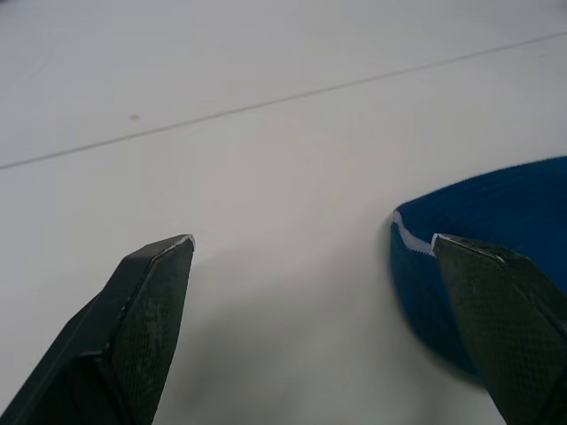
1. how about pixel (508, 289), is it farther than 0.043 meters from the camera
yes
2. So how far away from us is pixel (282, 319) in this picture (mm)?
124 millimeters
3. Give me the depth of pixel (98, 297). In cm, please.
6.4 centimeters
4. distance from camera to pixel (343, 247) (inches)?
5.9 inches
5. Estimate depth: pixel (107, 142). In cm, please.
19.9 centimeters
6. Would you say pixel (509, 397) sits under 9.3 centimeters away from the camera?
yes
